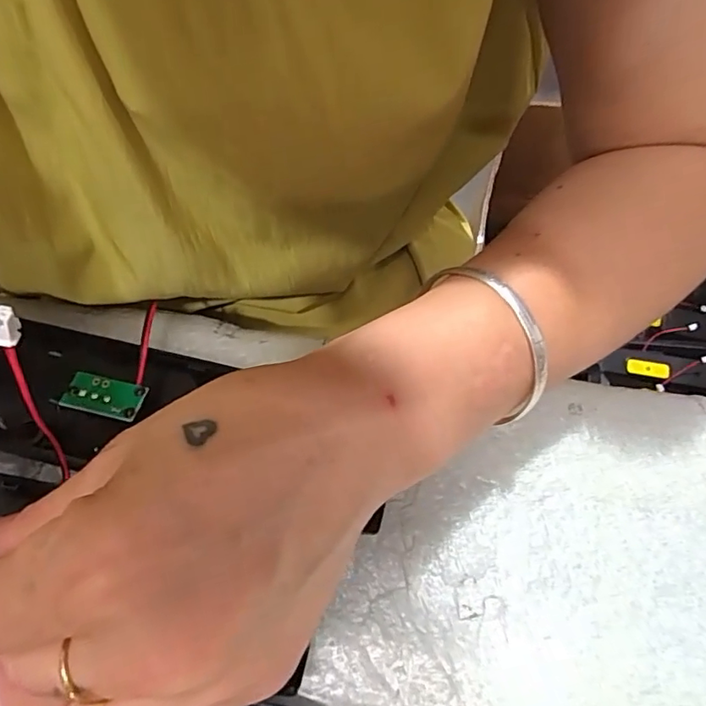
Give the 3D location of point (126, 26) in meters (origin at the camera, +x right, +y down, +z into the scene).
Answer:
(-0.057, -0.083, 0.136)

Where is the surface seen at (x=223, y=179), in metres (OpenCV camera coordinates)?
(-0.044, -0.059, 0.183)

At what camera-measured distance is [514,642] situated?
0.186 m

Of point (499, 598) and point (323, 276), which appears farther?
point (323, 276)

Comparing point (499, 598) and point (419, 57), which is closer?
point (419, 57)

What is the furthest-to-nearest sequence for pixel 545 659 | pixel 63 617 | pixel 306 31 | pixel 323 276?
1. pixel 323 276
2. pixel 545 659
3. pixel 306 31
4. pixel 63 617

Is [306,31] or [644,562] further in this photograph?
[644,562]

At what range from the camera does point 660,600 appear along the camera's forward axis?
0.190 meters

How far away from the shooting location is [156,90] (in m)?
0.149

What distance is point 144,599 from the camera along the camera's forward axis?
0.335ft

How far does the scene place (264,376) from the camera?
0.145 metres

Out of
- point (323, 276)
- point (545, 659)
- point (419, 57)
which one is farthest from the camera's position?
point (323, 276)

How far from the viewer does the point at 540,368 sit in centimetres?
16.8

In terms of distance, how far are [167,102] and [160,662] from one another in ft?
0.457

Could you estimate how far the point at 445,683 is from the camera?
0.182 metres

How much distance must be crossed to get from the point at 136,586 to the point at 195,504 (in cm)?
1.9

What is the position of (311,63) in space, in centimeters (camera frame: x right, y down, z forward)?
(-1.1, -8.0, 14.9)

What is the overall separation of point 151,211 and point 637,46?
0.178 metres

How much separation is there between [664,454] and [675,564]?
0.040 metres

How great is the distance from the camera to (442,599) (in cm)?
19.3

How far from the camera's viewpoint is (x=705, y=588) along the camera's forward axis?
0.623ft

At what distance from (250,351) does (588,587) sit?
0.158 metres

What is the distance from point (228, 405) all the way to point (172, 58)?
0.302 feet
